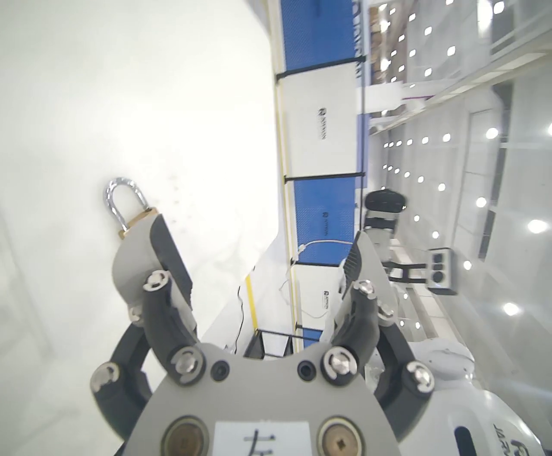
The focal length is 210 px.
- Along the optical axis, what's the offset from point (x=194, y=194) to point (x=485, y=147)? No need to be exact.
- approximately 6206 mm
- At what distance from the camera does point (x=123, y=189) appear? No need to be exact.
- approximately 191 mm
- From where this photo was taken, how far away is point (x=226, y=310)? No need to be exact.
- approximately 1710 mm
